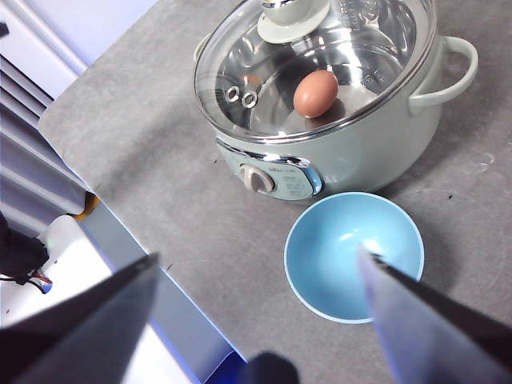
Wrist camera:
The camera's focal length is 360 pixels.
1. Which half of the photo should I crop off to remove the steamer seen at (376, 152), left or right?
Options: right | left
right
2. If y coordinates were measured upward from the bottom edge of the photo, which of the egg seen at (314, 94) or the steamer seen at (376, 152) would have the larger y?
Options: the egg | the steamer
the egg
